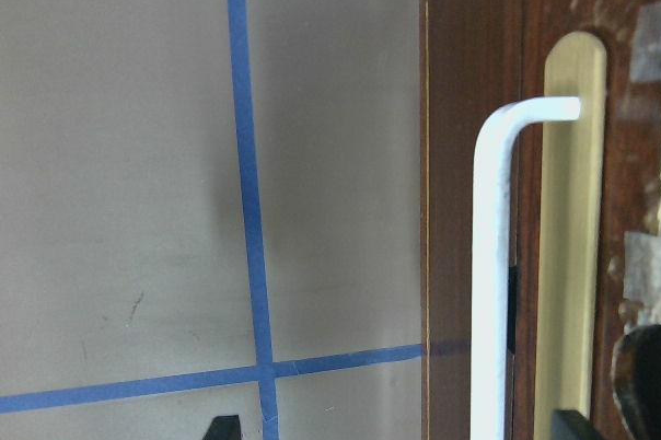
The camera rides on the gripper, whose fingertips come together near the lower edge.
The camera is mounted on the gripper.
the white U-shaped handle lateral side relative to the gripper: right
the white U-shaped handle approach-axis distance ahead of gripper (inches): 0.3
